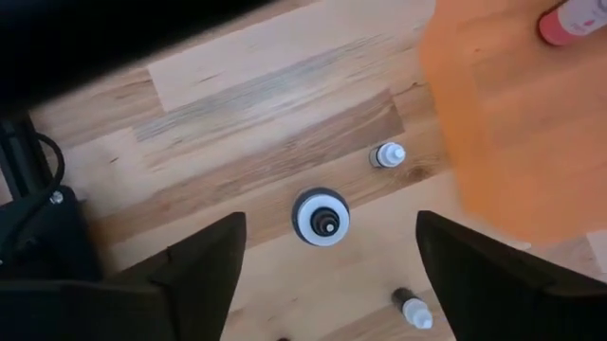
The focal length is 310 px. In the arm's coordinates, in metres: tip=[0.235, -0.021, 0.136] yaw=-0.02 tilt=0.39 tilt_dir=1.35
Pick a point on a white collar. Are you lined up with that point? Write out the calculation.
White collar: at (321, 217)
Going straight down, the gripper lands at: (317, 213)
Error right in the picture ≈ 0.002 m
Error up in the picture ≈ -0.001 m
Picture right, in the arm's axes = (cos(yaw), sin(yaw)) = (cos(-0.02), sin(-0.02)) = (1.000, -0.020)
Picture up, in the arm's axes = (-sin(yaw), cos(yaw)) = (0.020, 1.000)
Move = error right × picture right + error up × picture up = 0.002 × (1.000, -0.020) + (-0.001) × (0.020, 1.000) = (0.002, -0.001) m
New position = tip + move = (0.235, -0.021) + (0.002, -0.001) = (0.237, -0.022) m
Distance to move = √(0.002² + (-0.001)²) = 0.002 m
Lined up (within 0.02 m)? 0.002 < 0.02, so yes
